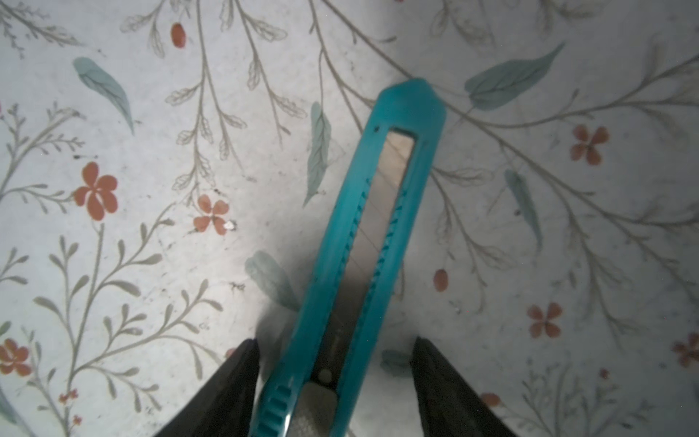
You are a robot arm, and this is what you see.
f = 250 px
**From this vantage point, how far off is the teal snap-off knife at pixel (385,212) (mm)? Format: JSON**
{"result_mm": 89}

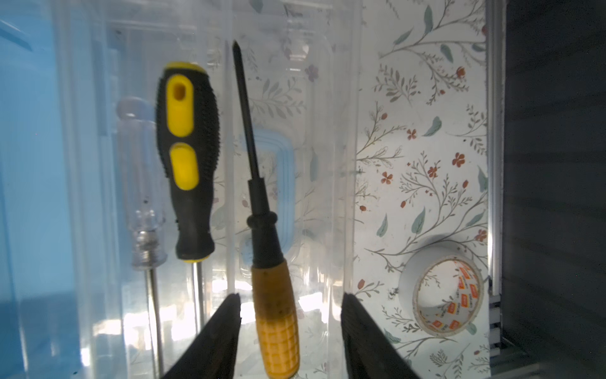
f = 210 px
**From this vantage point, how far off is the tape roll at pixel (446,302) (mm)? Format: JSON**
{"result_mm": 267}

